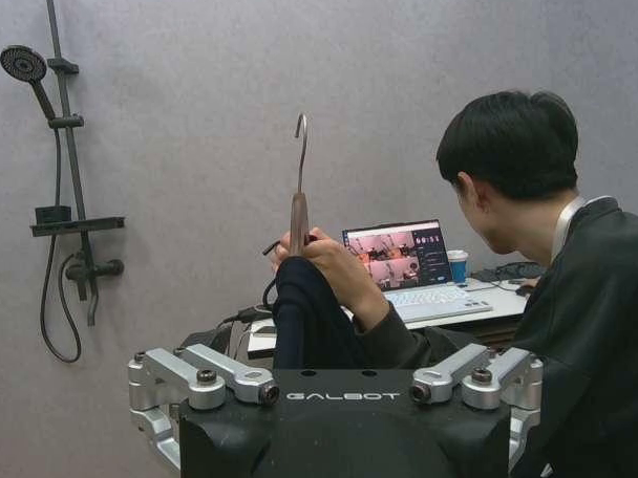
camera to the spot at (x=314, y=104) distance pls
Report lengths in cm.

Roughly 155.9cm from the viewpoint.

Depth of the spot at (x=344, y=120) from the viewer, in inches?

The camera is 62.0in from the spot at (x=344, y=120).

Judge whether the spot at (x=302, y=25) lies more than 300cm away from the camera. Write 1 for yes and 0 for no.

0

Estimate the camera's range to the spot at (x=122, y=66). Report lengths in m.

It's roughly 1.471m from the lens.

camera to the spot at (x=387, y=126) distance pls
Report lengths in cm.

Close to 159.6cm.

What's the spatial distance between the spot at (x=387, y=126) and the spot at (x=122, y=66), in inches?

It comes to 39.8in.

